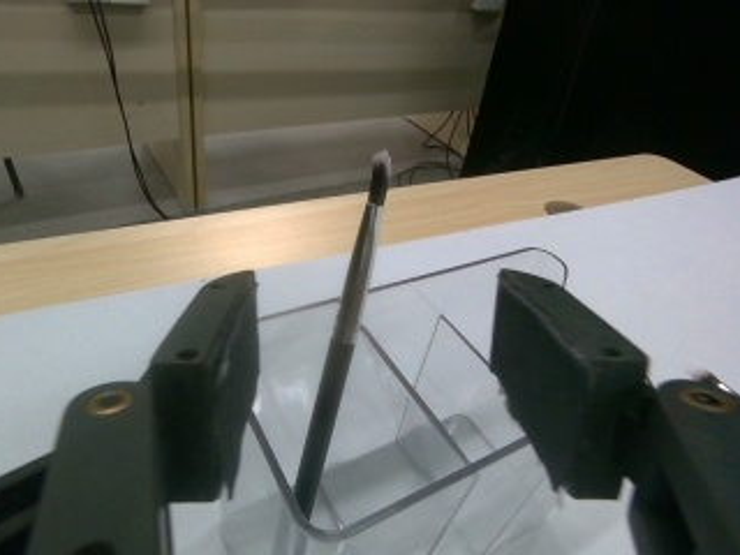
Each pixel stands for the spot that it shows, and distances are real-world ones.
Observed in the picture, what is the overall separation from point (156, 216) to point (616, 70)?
129.4 centimetres

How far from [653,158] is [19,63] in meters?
1.208

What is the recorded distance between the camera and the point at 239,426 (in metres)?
0.084

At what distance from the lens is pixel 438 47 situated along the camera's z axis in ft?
5.427

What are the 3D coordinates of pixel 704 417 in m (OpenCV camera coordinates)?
(0.042, 0.018, 0.066)

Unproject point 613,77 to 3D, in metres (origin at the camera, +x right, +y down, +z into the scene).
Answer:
(0.608, -0.502, 1.304)

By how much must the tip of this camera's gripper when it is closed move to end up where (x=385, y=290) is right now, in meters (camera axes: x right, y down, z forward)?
(0.004, -0.003, 0.046)

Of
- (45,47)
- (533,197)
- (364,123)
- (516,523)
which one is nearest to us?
(516,523)

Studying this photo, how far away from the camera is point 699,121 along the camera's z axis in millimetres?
1165

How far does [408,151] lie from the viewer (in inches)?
81.30

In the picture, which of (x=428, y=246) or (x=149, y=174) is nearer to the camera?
(x=428, y=246)

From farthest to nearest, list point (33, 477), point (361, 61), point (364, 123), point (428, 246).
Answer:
1. point (364, 123)
2. point (361, 61)
3. point (428, 246)
4. point (33, 477)

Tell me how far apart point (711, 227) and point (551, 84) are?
1053mm

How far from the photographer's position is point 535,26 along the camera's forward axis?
127.1cm

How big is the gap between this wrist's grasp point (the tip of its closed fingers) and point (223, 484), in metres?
0.051

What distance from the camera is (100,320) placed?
25.2cm

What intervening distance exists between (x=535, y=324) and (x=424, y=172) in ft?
6.319

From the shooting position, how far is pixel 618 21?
1.263m

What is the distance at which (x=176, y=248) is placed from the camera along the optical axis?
0.345 meters

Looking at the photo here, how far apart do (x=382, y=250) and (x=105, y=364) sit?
0.190 metres

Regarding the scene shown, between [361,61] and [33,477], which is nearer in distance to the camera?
[33,477]

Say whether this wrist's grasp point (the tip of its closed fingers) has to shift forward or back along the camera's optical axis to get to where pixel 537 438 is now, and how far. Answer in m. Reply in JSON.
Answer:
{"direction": "back", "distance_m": 0.023}

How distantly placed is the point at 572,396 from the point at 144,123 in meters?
1.389

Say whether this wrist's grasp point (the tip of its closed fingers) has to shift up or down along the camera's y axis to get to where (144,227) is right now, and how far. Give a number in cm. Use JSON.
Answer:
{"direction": "up", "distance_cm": 4.4}

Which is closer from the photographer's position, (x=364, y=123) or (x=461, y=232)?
(x=461, y=232)

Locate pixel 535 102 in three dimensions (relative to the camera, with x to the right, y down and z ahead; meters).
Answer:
(0.450, -0.480, 1.415)

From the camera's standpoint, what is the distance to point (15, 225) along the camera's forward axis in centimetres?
130.6
